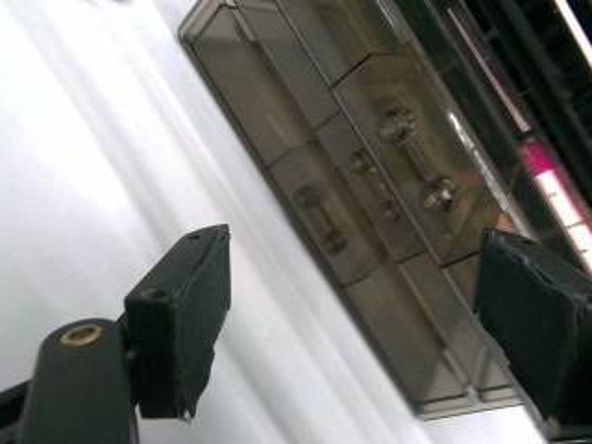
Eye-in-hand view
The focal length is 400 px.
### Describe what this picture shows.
Two black gripper fingers are open in front of a tinted, see-through plastic object with dumbbell-shaped handles, next to a plain white surface.

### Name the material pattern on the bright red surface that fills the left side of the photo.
The surface on the left side is white, not bright red.

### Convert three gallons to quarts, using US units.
12 quarts

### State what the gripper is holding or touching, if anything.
Nothing that can be seen

### Estimate the distance from the camera to the box at 363,174.
~17.5 centimetres

### In terms of depth, which comes first from the camera: point 167,147 or point 202,52?
Point 167,147

### Point 481,198 or point 439,324, which one's closer?
Point 481,198

